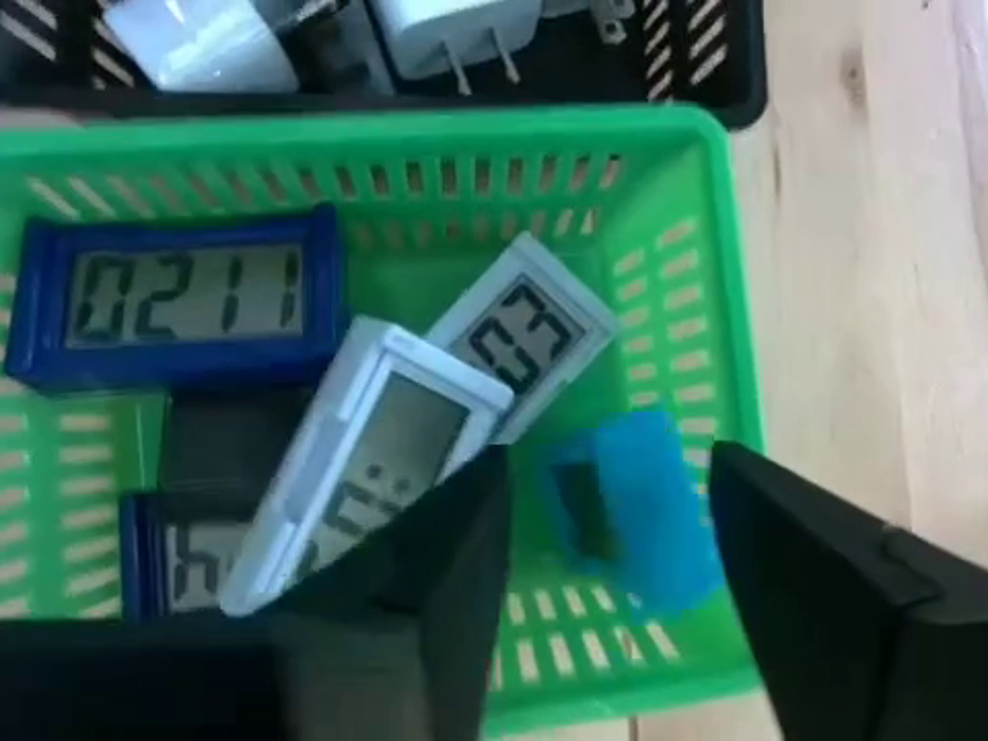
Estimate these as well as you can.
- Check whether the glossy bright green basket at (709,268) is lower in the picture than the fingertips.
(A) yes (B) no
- (B)
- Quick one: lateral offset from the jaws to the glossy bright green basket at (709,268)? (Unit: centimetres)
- Right by 1.9 centimetres
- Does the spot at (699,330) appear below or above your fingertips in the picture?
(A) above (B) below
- (A)
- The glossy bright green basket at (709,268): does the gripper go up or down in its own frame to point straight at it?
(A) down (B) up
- (B)
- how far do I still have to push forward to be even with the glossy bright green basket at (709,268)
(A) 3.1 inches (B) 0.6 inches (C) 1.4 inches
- (C)
